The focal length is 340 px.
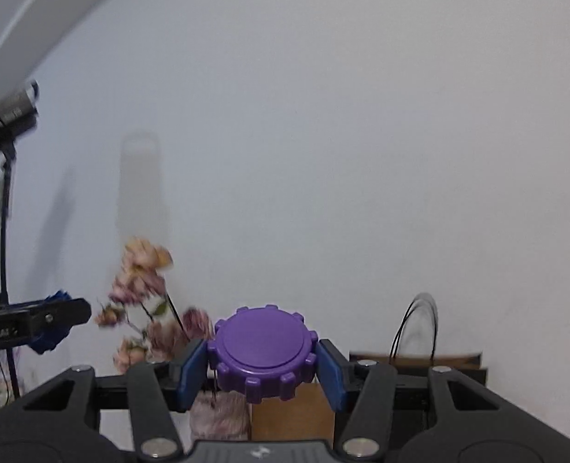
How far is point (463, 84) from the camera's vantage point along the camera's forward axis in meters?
0.562

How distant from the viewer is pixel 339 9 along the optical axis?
69.1 centimetres

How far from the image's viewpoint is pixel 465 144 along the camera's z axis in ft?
1.832

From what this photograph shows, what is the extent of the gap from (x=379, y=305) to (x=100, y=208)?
3.002 feet

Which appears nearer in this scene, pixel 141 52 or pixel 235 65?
pixel 235 65

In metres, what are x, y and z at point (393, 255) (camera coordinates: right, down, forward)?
(0.199, 0.042, 0.609)

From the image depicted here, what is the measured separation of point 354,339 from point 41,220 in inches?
55.41

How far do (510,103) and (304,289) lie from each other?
1.838 feet

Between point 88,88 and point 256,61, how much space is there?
839 mm

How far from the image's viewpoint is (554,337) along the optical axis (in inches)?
17.81

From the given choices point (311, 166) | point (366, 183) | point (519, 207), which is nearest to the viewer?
point (519, 207)

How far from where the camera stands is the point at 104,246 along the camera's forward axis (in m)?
1.006

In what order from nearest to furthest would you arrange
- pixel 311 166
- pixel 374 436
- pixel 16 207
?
pixel 374 436 < pixel 311 166 < pixel 16 207

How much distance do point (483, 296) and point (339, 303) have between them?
0.906 ft

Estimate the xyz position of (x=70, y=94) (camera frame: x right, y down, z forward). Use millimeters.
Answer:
(-942, -648, 1246)

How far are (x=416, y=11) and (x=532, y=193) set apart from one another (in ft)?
1.482

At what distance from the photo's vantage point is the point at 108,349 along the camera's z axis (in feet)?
3.204

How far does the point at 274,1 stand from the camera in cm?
77.5

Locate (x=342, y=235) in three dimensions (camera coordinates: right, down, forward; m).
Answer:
(0.111, 0.006, 0.657)

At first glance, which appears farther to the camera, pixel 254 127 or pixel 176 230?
pixel 176 230

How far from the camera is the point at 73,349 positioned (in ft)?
3.565

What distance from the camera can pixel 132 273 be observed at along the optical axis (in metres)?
0.471

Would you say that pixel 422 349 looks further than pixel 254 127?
No
